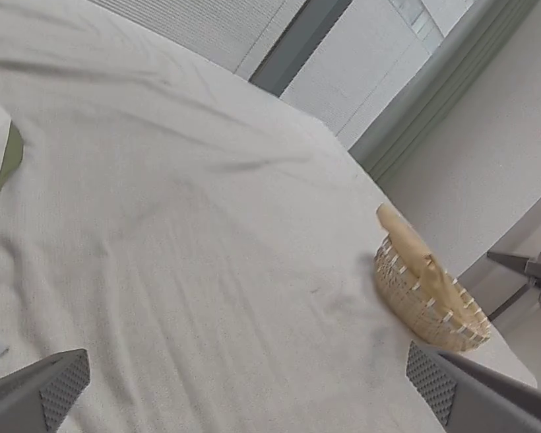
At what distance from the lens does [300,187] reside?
0.750m

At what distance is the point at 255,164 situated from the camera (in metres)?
0.669

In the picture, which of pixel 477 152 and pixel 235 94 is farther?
pixel 477 152

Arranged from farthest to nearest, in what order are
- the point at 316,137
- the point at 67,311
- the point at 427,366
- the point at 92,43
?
the point at 316,137
the point at 92,43
the point at 67,311
the point at 427,366

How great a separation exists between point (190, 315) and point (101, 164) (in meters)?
0.205

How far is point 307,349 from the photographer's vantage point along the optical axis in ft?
1.280

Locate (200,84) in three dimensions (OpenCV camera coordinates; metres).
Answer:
(-0.182, -0.350, 0.850)

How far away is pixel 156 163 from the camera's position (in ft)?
1.469

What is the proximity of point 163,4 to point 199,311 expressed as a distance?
1161 millimetres

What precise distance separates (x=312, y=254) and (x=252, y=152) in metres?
0.269

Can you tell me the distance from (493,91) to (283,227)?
1.936 metres

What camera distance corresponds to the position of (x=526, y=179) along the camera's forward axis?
1664 mm

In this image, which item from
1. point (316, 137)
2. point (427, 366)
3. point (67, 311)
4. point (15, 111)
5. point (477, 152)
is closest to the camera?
point (427, 366)

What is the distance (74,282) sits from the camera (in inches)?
9.98

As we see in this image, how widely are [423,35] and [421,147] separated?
69.2 cm

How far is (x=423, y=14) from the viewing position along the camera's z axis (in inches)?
58.42

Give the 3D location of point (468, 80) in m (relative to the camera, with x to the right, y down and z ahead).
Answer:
(1.196, -0.777, 1.795)

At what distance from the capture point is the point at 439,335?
1.744 feet

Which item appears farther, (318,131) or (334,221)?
(318,131)

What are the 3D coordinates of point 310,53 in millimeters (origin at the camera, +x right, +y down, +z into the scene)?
(182, -701, 1377)

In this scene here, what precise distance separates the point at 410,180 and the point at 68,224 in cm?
208.0

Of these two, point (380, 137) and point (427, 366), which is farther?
point (380, 137)

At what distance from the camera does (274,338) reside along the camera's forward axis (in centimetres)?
36.8
